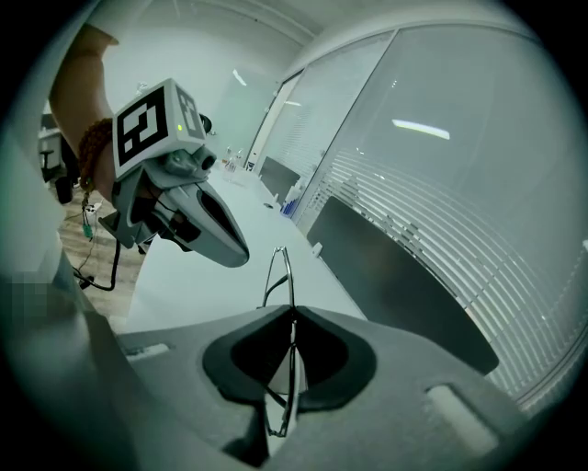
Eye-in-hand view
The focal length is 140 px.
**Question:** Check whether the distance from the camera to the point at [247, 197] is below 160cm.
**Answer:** Yes.

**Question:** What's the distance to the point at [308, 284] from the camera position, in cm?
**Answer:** 40.9cm.

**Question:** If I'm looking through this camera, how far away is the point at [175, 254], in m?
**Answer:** 0.280m.

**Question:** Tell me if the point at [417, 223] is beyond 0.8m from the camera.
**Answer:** No.

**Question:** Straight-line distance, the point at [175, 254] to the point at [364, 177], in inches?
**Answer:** 26.2in.

